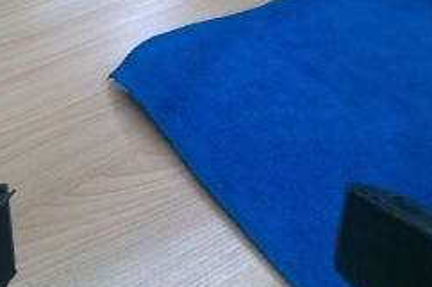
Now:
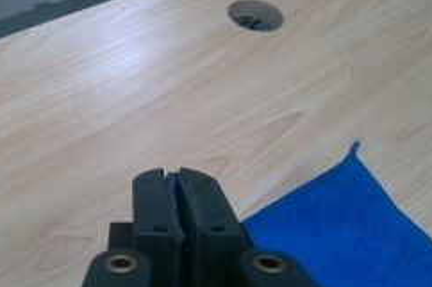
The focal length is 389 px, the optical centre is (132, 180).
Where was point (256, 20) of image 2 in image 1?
out of view
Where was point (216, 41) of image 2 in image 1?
out of view
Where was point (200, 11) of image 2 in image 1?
out of view
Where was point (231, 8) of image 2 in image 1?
out of view
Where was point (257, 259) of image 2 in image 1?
on the gripper
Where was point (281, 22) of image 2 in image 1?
out of view
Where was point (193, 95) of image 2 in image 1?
out of view
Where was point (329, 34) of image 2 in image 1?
out of view
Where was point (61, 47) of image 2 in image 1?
out of view
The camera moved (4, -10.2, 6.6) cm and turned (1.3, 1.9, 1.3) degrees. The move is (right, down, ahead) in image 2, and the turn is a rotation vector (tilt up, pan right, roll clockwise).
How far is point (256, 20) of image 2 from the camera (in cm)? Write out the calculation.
Match in image 1: out of view, so can't triangulate
Depth ≈ 33.5 cm
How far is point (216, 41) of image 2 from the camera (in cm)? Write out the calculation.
Match in image 1: out of view, so can't triangulate
Depth ≈ 31.2 cm
